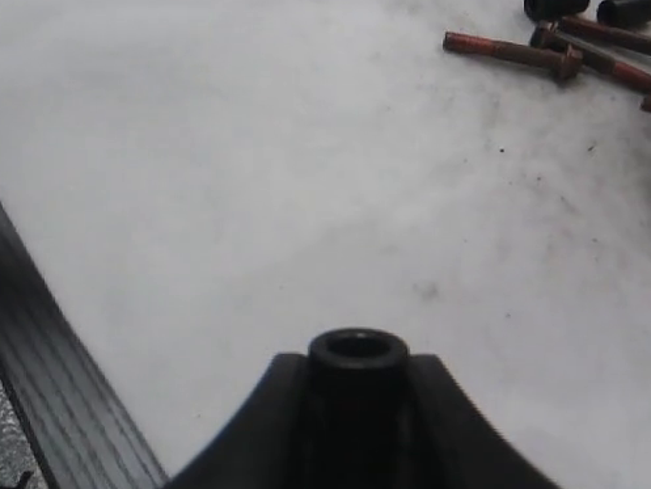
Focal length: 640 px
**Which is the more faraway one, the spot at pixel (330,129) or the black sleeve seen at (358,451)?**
spot at pixel (330,129)

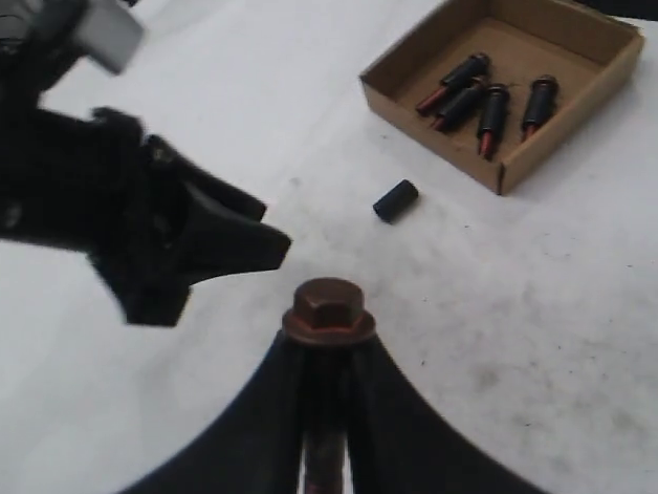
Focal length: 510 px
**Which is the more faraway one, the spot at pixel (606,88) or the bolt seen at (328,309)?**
spot at pixel (606,88)

